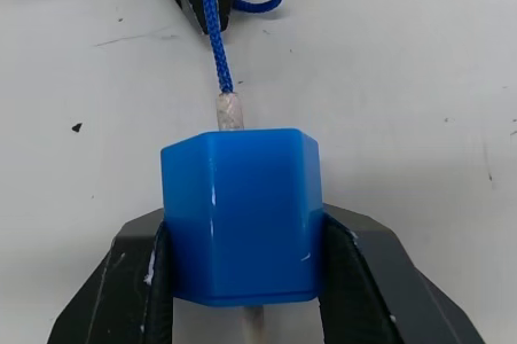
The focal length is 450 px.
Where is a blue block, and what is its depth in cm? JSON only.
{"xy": [241, 216], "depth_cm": 7.9}
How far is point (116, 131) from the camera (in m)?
0.111
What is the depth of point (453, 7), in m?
0.116
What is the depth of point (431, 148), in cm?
10.7
